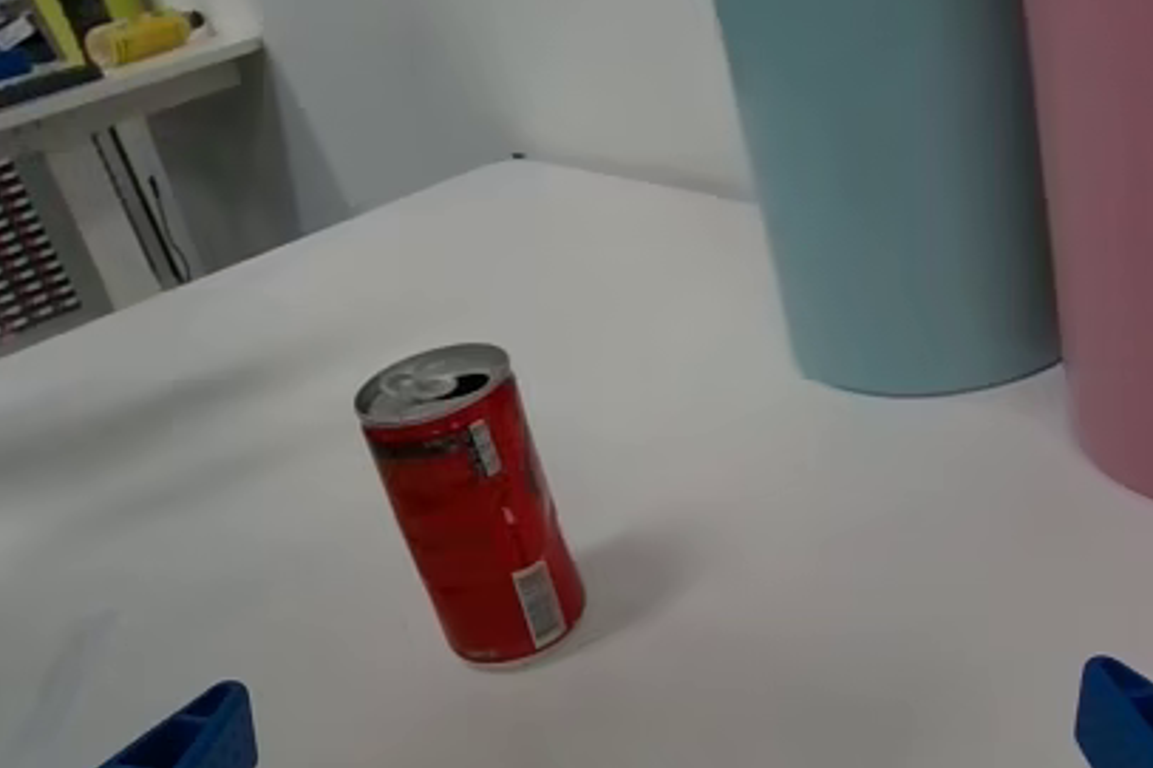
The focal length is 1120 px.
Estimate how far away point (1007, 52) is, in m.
0.421
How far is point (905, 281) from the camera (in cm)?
46.5
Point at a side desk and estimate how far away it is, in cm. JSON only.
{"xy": [109, 80], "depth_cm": 158.2}
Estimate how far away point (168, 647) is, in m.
0.450
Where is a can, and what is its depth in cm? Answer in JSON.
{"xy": [471, 505], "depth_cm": 35.5}
